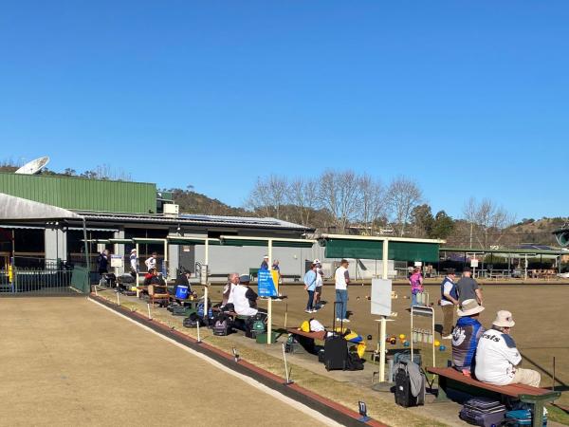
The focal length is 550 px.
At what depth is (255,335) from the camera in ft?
40.2

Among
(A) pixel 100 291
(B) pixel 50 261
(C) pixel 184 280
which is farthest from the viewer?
(B) pixel 50 261

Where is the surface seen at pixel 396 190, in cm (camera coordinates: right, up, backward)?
(1610, 333, -7944)

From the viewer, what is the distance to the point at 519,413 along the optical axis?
589 cm

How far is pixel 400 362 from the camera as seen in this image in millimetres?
7707

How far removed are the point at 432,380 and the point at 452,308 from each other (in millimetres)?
6241

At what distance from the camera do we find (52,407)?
7211mm

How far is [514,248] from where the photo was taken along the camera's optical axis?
79.7 metres

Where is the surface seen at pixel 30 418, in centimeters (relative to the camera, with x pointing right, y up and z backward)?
(-306, -248, -670)

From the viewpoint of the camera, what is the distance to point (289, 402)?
7629 mm

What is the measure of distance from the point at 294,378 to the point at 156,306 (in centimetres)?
1096

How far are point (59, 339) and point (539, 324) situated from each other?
13.6 metres

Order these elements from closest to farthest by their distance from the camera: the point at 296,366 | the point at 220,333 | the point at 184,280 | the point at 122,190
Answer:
the point at 296,366, the point at 220,333, the point at 184,280, the point at 122,190

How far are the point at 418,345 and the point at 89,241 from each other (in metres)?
24.1

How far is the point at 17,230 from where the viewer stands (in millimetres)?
32906

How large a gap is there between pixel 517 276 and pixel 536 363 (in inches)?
1917

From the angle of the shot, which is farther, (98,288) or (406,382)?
(98,288)

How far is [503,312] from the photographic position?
21.0 feet

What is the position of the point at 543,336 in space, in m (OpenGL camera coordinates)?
(6.62, -3.13, -14.15)

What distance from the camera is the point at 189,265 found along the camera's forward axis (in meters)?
35.4

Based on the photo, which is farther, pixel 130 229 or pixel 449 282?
pixel 130 229

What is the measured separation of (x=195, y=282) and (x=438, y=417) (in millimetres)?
26903
